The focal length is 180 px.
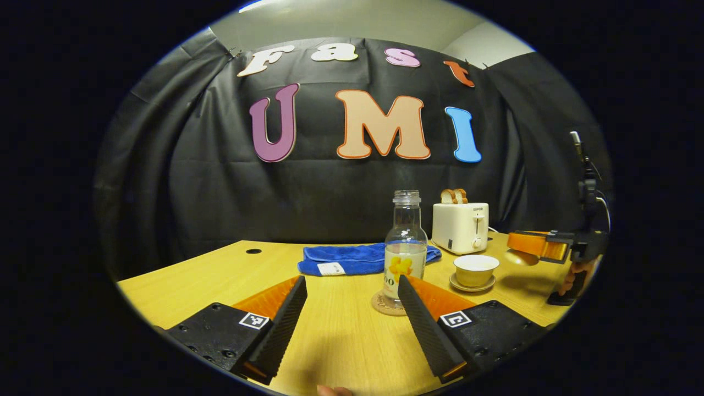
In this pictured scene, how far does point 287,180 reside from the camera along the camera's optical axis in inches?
22.32

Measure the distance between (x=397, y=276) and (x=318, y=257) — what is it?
0.239 metres

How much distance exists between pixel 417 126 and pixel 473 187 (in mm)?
354

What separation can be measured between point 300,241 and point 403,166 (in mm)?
477

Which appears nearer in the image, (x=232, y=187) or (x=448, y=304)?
(x=448, y=304)

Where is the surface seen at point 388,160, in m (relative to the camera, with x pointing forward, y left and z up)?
(0.586, -0.130, 0.163)

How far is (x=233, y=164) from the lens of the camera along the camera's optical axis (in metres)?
0.546

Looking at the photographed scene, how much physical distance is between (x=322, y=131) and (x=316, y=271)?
495mm

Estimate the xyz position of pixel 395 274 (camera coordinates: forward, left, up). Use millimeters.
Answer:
(207, -57, -107)

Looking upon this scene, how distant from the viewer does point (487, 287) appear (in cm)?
19.8

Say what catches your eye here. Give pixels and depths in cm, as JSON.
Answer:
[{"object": "coaster", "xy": [383, 307], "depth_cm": 21.9}]

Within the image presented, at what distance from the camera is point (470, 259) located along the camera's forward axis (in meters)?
0.260

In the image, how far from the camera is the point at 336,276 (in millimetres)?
347

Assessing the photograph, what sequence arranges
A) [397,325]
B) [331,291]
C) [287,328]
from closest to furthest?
1. [287,328]
2. [397,325]
3. [331,291]

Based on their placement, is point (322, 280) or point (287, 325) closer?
point (287, 325)

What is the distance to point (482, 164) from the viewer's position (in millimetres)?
594

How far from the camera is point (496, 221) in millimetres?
586

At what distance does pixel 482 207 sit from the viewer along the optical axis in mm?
385
